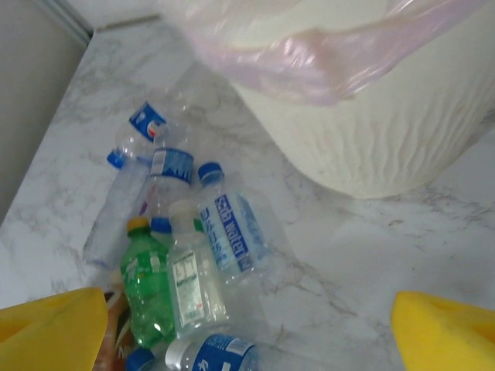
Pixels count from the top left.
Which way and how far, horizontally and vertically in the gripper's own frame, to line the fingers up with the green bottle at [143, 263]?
left: 12.6cm, down: 15.9cm
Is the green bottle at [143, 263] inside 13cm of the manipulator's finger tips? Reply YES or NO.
NO
